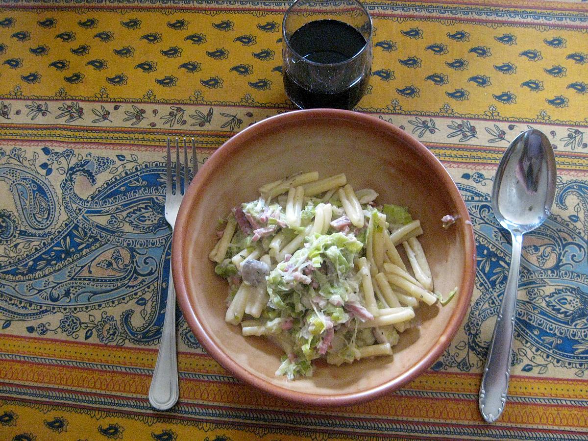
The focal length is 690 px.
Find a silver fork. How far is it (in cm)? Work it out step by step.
Position in the image: (167, 342)
Opposite edges: (162, 408), (177, 140)
Span in the image = sqrt((177 - 162)^2 + (408 - 140)^2) = 268 px
Real span: about 19.2 cm
Depth = focal length * real span / span in the image = 690 * 19.2 / 268 = 49.4 cm
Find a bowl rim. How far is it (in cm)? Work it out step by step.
Position in the image: (241, 370)
Opposite edges: (192, 184), (453, 334)
Span in the image = sqrt((453 - 192)^2 + (334 - 184)^2) = 301 px
Real span: about 19.7 cm
Depth = focal length * real span / span in the image = 690 * 19.7 / 301 = 45.2 cm
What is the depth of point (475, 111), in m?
0.564
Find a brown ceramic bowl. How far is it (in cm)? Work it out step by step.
Position in the image: (362, 168)
Opposite edges: (174, 234), (473, 253)
Span in the image = sqrt((473 - 174)^2 + (253 - 234)^2) = 300 px
Real span: about 20.7 cm
Depth = focal length * real span / span in the image = 690 * 20.7 / 300 = 47.6 cm
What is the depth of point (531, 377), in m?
0.494
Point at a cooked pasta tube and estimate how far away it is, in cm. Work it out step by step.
Position in the image: (389, 318)
Opposite edges: (357, 326), (414, 312)
Span in the image = sqrt((414 - 357)^2 + (326 - 312)^2) = 59 px
Real span: about 3.8 cm
Depth = focal length * real span / span in the image = 690 * 3.8 / 59 = 44.4 cm
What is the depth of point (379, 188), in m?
0.510
